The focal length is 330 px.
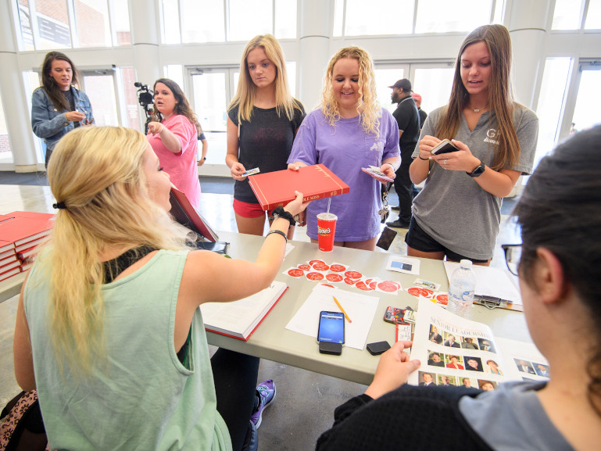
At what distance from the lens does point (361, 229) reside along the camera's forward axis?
1834 mm

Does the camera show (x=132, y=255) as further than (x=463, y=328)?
No

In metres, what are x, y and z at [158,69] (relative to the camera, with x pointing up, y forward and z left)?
(3.27, 6.89, 2.99)

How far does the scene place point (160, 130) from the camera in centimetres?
208

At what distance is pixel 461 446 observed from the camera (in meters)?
0.41

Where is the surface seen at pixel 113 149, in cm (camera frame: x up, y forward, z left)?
(18, 76, 44)

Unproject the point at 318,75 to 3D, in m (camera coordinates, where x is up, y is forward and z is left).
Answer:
(2.77, 6.09, -0.33)

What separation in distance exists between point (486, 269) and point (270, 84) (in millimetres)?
1627

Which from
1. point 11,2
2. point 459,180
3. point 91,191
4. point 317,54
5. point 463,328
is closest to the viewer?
point 91,191

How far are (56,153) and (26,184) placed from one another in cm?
771

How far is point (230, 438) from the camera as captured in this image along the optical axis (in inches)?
38.6

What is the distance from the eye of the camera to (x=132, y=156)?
0.79 metres

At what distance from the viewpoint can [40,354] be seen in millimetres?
739

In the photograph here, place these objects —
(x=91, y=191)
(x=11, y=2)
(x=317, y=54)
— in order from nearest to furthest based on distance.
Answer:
(x=91, y=191) < (x=317, y=54) < (x=11, y=2)

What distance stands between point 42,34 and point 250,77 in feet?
28.1

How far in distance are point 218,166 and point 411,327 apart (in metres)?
7.19

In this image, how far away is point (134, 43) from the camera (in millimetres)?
6652

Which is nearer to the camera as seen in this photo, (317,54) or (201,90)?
(317,54)

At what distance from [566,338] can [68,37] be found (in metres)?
10.1

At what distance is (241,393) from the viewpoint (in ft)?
3.49

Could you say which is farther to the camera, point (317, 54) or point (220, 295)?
point (317, 54)

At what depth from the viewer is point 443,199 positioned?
1560 millimetres

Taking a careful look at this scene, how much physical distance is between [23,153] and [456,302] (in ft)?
32.8
